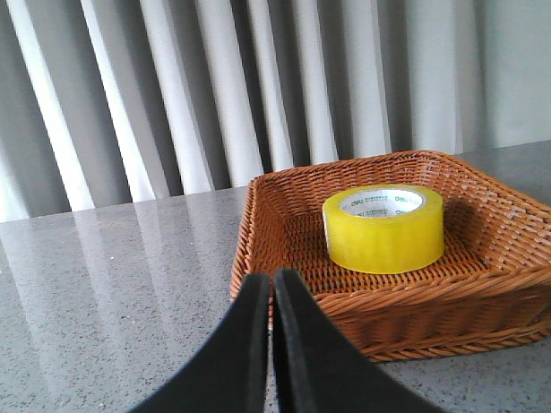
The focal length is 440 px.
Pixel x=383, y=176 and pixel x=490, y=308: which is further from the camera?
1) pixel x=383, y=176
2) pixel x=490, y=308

1)

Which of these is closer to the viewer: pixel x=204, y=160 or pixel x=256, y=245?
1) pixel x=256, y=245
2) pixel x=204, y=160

1)

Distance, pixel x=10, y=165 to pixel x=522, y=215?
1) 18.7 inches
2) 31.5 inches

2)

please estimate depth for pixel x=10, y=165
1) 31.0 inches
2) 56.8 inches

1)

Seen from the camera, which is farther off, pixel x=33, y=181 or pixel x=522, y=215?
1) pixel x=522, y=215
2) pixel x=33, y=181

2)

